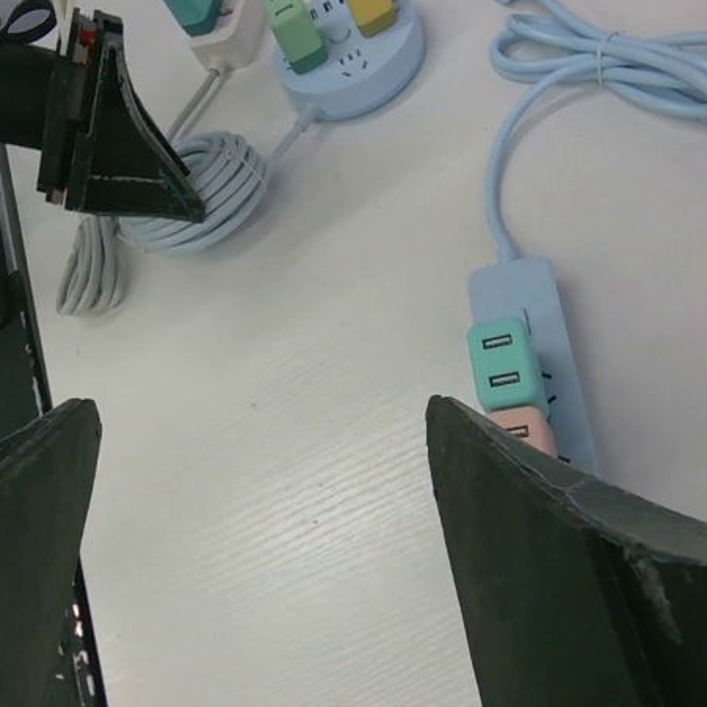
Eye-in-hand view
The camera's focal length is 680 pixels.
Looking from the camera, where would a wedge on the socket at 511,287 stop it from drifting sideways into the plug at 383,18, left or right? Return JSON.
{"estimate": "left"}

If the image's left-right axis were reversed, which side of the socket at 511,287 would the plug at 383,18 be on: left or right? Return JSON.
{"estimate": "right"}

